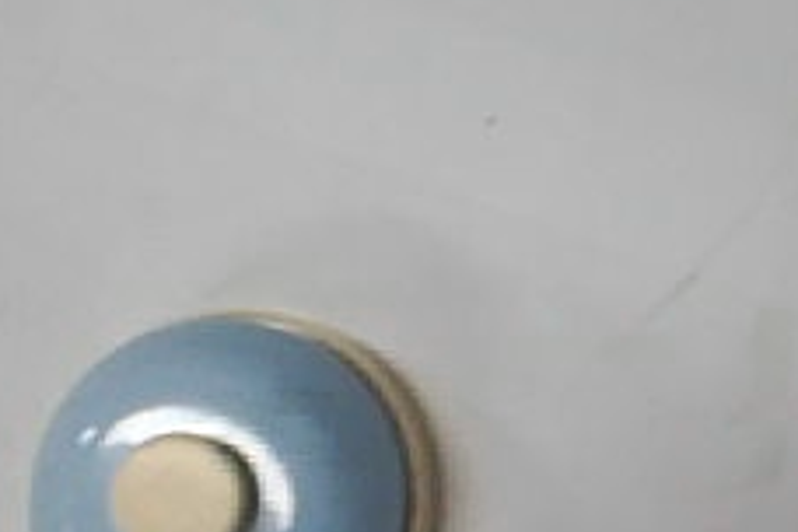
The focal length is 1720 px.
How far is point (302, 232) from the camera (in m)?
0.30
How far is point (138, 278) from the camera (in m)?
0.30
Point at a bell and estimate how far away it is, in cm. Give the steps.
Location: (229, 498)
Edge pixels: (33, 500), (435, 500)
Size in the image = 435 - 33 = 402 px
Physical size: about 6.4 cm
Distance from the camera = focal length * physical size / size in the image = 1720 * 6.4 / 402 = 27.4 cm
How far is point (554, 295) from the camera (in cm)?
29.8
